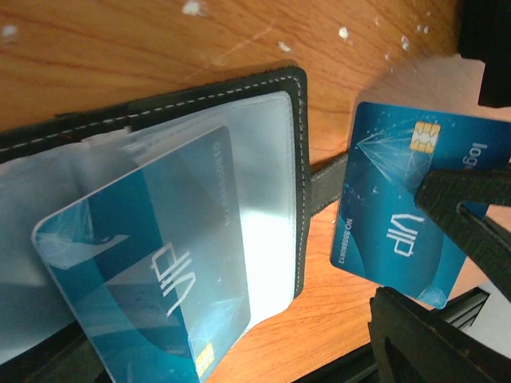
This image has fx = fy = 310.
### Using camera axes x right, y forward, z up, what displacement in inches would take the gripper's fingertips to the blue VIP card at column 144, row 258?
(-1.1, -0.8, 0.7)

